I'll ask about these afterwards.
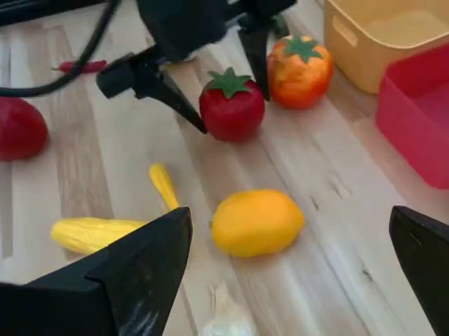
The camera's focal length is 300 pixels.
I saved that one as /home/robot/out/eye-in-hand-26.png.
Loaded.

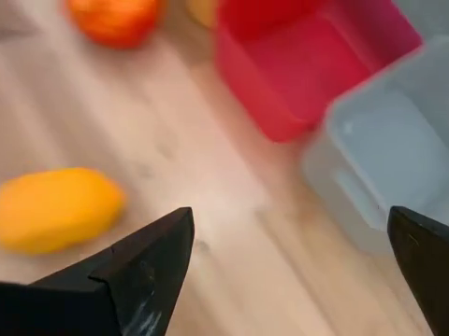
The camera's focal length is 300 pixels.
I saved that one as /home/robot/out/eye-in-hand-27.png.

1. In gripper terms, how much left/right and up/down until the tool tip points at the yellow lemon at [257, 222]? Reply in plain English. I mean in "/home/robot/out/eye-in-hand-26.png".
15 mm to the left and 63 mm down, then it's aligned.
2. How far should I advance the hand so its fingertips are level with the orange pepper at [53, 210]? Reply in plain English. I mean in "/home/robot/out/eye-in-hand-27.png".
Around 65 mm forward.
